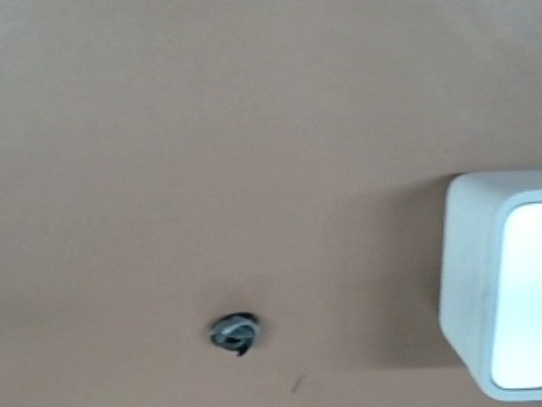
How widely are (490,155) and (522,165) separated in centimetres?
2.8

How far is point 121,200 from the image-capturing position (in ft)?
1.733

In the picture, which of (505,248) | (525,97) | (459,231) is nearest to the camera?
(505,248)

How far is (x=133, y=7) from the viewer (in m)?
0.502

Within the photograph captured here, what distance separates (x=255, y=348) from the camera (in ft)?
1.833

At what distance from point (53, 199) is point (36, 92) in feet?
0.271

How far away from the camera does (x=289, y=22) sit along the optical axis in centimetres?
50.9

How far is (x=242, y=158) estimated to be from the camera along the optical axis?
526mm

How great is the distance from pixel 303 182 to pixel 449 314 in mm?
156

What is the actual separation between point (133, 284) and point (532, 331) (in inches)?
12.14

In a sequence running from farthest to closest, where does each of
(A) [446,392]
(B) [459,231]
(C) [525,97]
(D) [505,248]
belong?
(A) [446,392] > (C) [525,97] > (B) [459,231] > (D) [505,248]

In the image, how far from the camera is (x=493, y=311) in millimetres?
433

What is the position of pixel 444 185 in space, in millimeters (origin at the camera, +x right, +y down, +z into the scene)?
(139, -13, 539)

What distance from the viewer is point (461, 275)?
0.487 meters

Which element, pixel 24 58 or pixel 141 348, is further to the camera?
pixel 141 348

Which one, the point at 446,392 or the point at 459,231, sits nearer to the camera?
the point at 459,231

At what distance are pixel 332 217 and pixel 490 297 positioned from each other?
0.498 ft

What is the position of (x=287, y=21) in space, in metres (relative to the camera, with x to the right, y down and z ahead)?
(0.012, -0.133, 0.509)

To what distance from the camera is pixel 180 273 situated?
54.2 centimetres

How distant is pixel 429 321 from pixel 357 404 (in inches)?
3.86

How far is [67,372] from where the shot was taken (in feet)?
1.817

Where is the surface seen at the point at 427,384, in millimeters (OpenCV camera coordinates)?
(139, 161, 573)

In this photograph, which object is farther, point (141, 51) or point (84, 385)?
point (84, 385)
